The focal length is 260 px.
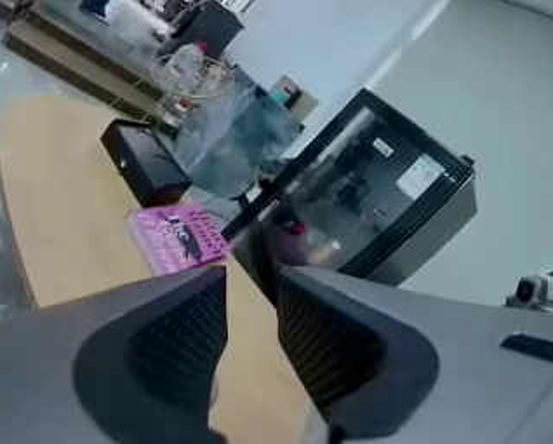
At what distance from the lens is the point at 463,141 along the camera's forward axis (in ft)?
4.393

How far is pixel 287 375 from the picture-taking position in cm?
60.6

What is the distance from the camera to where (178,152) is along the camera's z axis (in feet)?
5.994

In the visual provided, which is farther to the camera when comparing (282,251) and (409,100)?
(409,100)

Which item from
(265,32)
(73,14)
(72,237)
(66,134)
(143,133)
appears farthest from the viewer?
(265,32)

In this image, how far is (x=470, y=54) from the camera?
1.307 meters

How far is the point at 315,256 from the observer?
2.553 feet

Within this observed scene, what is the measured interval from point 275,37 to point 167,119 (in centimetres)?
151.8

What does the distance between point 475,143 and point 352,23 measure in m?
1.379

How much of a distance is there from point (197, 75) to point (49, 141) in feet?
5.145

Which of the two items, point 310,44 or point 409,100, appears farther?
point 310,44

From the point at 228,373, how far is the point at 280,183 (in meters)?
0.533

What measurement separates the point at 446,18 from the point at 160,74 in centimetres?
246.3

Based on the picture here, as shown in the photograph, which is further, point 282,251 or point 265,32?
point 265,32

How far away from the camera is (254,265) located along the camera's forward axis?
35.94 inches

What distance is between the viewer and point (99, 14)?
1.533 metres

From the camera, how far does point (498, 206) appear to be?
3.949 ft

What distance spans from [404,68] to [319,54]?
727mm

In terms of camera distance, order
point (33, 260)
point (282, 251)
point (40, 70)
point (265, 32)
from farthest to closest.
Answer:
point (265, 32) > point (40, 70) > point (282, 251) > point (33, 260)

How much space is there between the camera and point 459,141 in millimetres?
1352

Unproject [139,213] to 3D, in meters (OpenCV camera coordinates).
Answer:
(-0.297, -0.007, 0.543)

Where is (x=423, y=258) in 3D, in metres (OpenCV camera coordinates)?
(0.471, 0.138, 0.831)

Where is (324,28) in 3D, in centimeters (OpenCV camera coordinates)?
(46.8, -168.6, 189.7)
